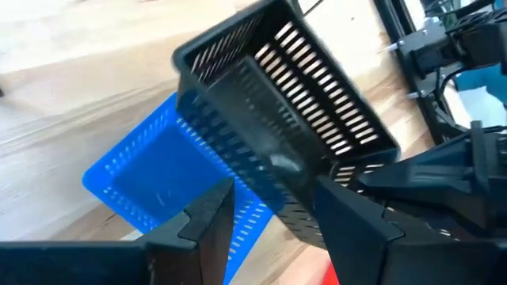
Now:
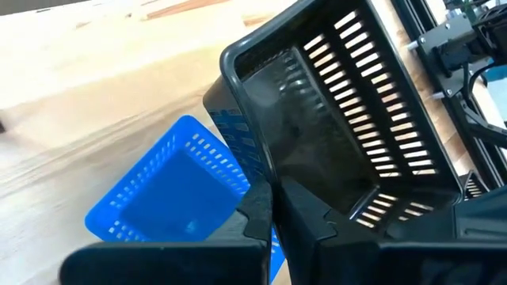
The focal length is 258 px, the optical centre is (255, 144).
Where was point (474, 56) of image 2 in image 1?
[445, 60]
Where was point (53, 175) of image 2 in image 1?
[50, 140]
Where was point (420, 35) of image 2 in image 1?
[399, 38]
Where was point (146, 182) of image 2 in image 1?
[136, 153]
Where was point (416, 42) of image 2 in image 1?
[396, 44]
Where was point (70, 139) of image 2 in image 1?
[68, 108]
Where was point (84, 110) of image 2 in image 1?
[82, 81]
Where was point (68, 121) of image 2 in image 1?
[66, 91]
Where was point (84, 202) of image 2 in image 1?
[78, 167]
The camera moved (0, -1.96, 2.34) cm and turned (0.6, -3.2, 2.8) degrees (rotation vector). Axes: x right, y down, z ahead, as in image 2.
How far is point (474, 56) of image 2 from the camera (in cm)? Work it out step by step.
Match in image 1: (445, 60)
Lens distortion: small
Without the rotation = (445, 60) rotated by (-0.6, 3.2, -2.8) degrees = (463, 49)
Parallax in x = 463 − 474 = -11 px
Pixels from centre = 463 − 255 = 208 px
Depth = (focal length × move right − pixels from centre × move ahead) / parallax = (258 × 0 − 208 × 2.34) / (-11) = (0 − 486.72) / (-11) = -486.72 / (-11) = 44.2 cm
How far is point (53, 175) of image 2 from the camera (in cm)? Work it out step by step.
Match in image 1: (50, 140)
Lens distortion: small
Without the rotation = (50, 140) rotated by (-0.6, 3.2, -2.8) degrees = (73, 152)
Parallax in y = 152 − 175 = -23 px
Pixels from centre = 152 − 144 = 8 px
Depth = (focal length × move down − pixels from centre × move ahead) / parallax = (258 × (-1.96) − 8 × 2.34) / (-23) = (-505.68 − 18.72) / (-23) = -524.4 / (-23) = 22.8 cm
